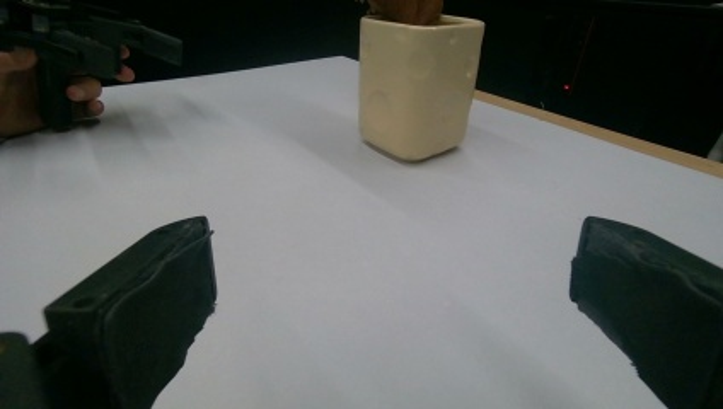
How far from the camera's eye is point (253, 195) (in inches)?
10.97

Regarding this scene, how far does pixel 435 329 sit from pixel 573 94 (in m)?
1.98

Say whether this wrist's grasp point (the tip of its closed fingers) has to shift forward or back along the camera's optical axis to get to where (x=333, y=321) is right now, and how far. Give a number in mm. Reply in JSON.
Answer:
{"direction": "forward", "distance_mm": 71}

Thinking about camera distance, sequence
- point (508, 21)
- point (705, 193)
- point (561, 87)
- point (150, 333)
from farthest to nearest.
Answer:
point (561, 87) > point (508, 21) > point (705, 193) > point (150, 333)

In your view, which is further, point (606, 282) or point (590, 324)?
point (590, 324)

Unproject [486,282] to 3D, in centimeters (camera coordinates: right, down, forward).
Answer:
(7.1, 4.4, 20.8)

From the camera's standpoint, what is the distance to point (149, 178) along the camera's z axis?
0.30 metres

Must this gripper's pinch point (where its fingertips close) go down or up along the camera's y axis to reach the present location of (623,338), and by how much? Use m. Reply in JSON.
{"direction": "down", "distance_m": 0.021}

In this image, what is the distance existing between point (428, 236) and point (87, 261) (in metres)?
0.21

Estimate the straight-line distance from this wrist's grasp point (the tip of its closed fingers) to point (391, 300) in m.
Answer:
0.09

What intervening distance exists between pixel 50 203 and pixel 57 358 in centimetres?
27.5

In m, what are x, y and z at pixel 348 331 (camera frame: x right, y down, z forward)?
(-0.006, 0.061, 0.178)

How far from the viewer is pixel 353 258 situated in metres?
0.22

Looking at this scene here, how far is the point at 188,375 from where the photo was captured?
0.514 feet

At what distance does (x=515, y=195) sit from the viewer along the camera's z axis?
287 millimetres

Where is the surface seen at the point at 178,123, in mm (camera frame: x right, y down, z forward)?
(-194, -86, 393)

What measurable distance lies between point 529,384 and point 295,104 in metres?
0.39

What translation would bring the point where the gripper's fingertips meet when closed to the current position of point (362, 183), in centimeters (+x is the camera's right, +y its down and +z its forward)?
(-0.8, -2.3, 18.6)

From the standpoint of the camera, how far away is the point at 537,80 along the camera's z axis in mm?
1644

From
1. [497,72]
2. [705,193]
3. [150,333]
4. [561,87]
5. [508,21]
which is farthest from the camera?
[561,87]

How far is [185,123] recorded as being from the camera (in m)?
0.39

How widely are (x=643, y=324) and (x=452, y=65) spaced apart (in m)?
0.25

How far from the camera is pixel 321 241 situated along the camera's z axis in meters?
0.23

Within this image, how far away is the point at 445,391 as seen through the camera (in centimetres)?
15.4

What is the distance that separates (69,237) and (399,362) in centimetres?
21.8

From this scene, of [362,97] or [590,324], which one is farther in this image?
[362,97]
